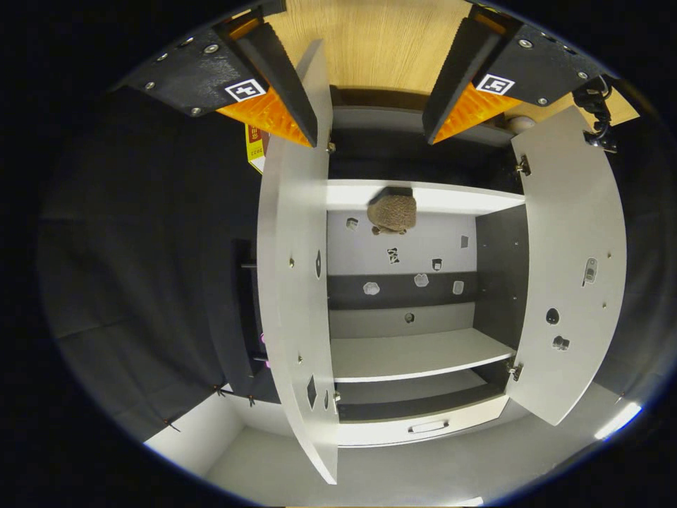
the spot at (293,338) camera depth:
17.6 centimetres
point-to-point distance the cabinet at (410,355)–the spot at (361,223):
47.3 centimetres
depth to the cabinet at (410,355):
52.7 centimetres
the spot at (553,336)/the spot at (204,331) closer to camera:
the spot at (553,336)
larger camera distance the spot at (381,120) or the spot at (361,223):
the spot at (361,223)
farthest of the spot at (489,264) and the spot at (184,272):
the spot at (184,272)
